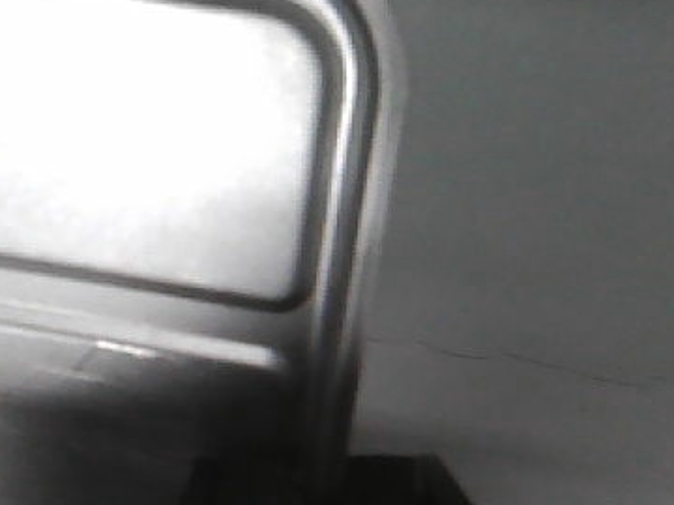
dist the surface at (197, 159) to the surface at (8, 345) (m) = 0.03
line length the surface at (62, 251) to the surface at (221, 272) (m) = 0.02
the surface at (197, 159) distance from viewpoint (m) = 0.11
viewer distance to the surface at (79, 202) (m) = 0.12
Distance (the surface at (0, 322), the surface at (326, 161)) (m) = 0.05
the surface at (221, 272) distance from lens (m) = 0.12
